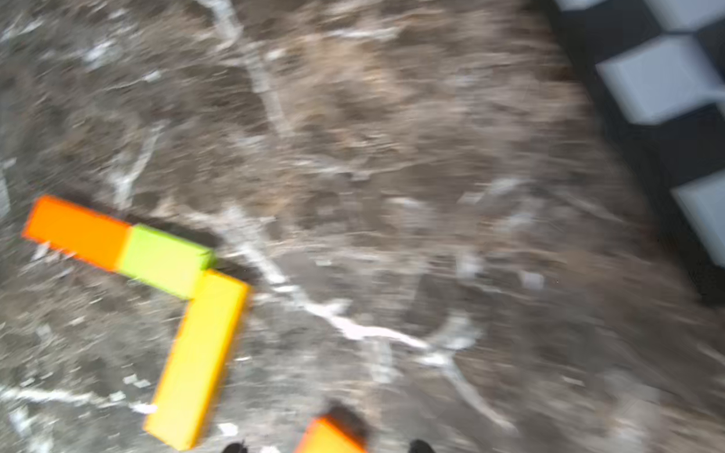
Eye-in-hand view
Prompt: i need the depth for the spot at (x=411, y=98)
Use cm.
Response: It's roughly 24.5 centimetres from the lens.

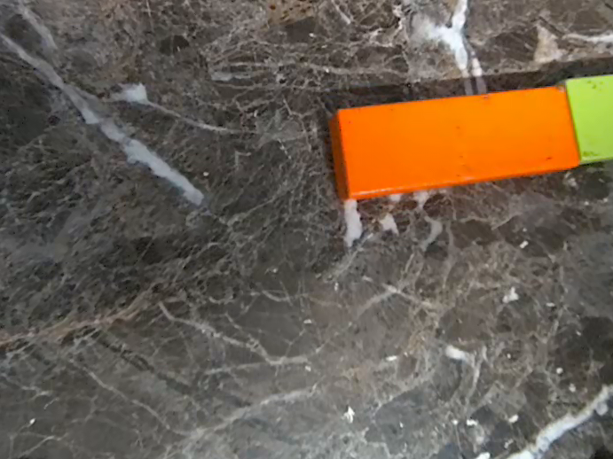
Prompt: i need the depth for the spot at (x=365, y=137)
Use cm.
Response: It's roughly 20.2 centimetres from the lens.

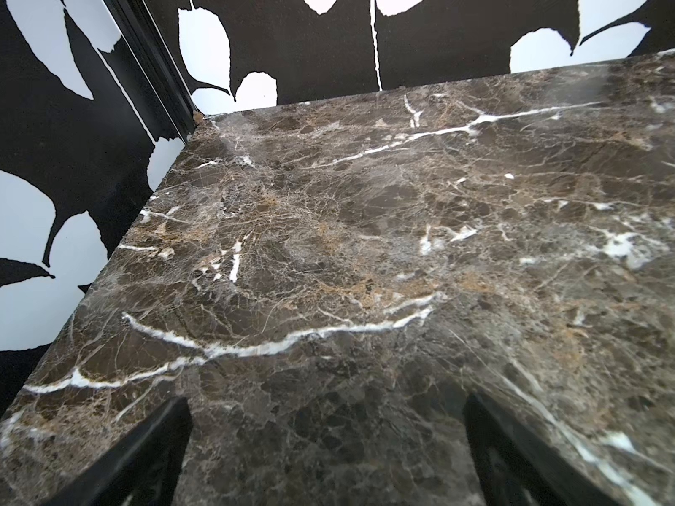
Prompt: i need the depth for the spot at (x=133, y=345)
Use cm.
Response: It's roughly 19.4 centimetres from the lens.

